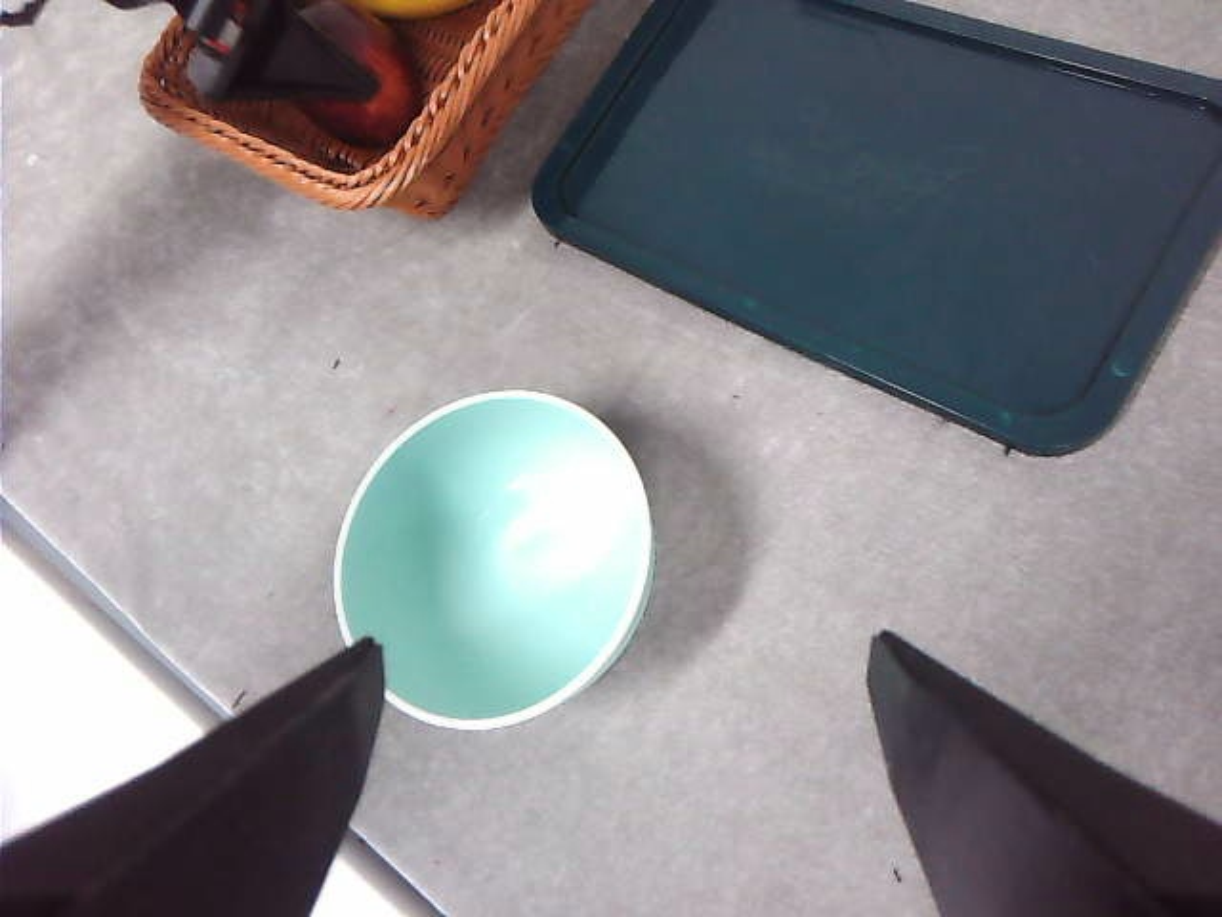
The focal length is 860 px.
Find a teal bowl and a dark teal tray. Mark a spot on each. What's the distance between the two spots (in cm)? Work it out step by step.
Teal bowl: at (493, 554), depth ≈ 36.1 cm
Dark teal tray: at (961, 209), depth ≈ 34.6 cm
Offset across the image ≈ 23.6 cm
Depth offset = 36.1 - 34.6 = 1.5 cm
Distance = sqrt(offset across the image^2 + depth offset^2) = sqrt(23.6^2 + 1.5^2) = 23.6 cm
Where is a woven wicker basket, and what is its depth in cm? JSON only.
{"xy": [478, 56], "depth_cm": 37.1}
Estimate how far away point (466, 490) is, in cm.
35.9
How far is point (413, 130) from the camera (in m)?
0.365
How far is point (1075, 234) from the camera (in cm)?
32.9
